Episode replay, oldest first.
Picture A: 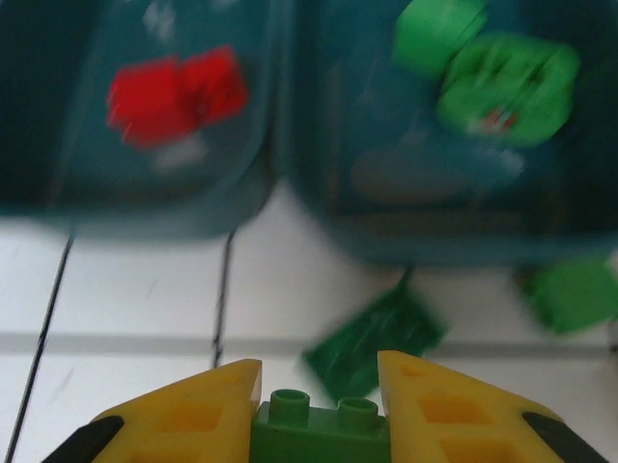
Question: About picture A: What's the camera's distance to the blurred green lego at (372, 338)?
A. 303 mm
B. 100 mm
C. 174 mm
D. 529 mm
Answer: C.

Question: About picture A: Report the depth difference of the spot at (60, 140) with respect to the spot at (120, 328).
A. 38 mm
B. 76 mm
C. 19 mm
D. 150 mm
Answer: A.

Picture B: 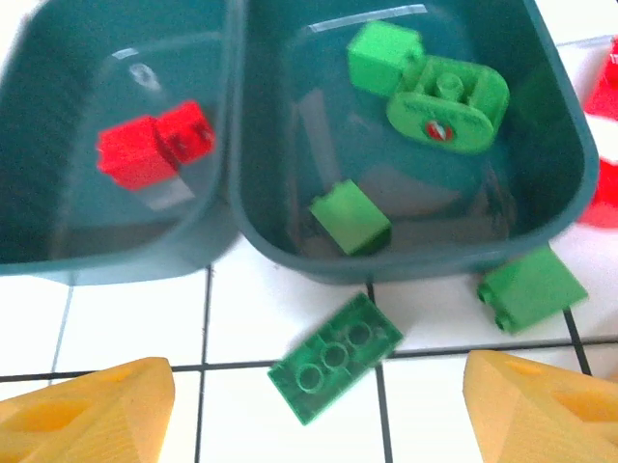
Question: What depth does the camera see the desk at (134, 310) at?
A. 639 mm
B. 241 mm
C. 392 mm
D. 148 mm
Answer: B.

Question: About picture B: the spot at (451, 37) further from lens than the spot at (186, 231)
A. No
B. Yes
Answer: B.

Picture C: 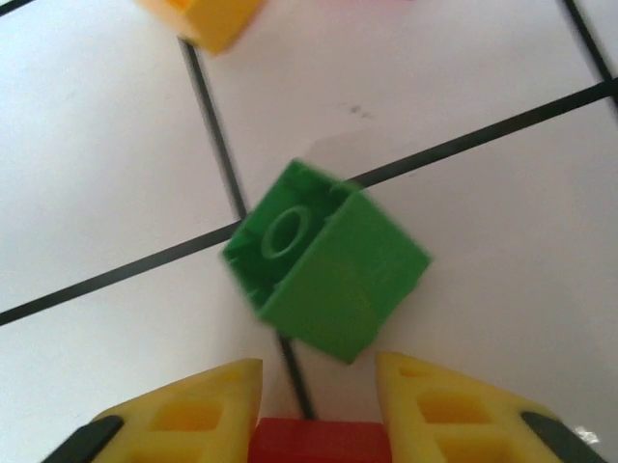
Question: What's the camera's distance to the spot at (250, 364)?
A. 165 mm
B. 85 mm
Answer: B.

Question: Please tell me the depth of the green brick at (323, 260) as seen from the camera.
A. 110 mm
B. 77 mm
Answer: B.

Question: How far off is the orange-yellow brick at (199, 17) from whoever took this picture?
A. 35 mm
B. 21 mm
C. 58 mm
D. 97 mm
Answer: D.

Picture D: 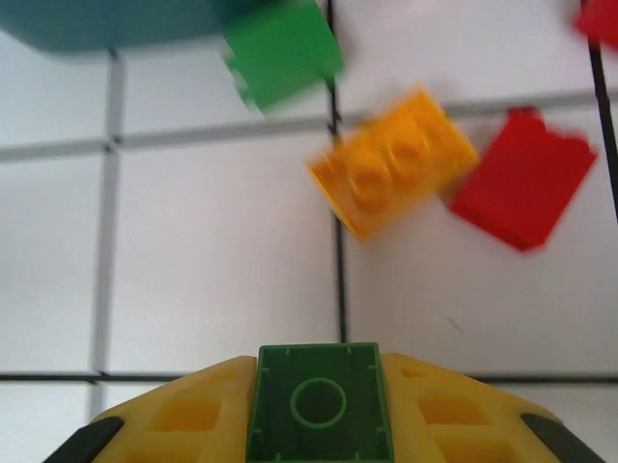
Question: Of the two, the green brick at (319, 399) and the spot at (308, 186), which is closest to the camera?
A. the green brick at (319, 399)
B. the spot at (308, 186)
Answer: A.

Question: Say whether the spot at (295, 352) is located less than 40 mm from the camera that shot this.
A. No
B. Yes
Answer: A.

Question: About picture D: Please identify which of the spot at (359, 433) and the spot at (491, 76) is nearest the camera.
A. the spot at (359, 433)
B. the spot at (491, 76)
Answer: A.

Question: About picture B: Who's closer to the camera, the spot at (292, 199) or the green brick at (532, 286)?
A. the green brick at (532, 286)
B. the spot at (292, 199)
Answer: A.

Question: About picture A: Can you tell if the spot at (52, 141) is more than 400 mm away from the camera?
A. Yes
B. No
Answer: B.

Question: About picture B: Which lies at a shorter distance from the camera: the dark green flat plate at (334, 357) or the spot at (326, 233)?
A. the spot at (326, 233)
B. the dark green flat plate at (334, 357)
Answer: B.

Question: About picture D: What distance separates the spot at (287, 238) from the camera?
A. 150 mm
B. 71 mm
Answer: A.

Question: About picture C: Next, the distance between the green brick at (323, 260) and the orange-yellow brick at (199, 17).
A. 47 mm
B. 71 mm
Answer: B.

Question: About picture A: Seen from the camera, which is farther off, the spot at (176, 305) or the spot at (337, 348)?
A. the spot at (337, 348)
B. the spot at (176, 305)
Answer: B.

